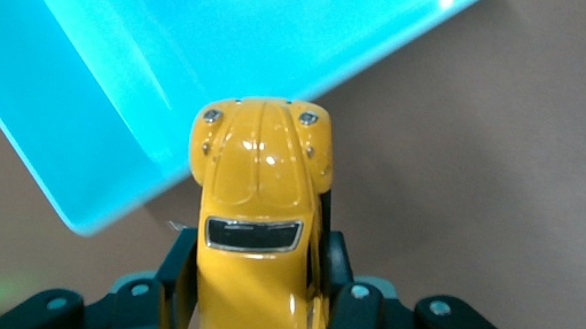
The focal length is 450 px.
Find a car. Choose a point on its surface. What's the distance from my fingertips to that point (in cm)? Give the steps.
Where the fingertips would meet: pixel (261, 270), depth ≈ 16.4 cm
Car: pixel (260, 151), depth ≈ 14.4 cm
Forward = object depth − fingertip depth = 14.4 − 16.4 = -2.0 cm
Right of the fingertips ≈ 0.1 cm
Down from the fingertips ≈ -4.6 cm
Distance = √(forward² + right² + down²) = √((-2.0)² + 0.1² + (-4.6)²) = 5.0 cm
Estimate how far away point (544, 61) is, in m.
0.301
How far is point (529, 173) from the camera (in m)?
0.320
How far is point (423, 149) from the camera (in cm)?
33.3
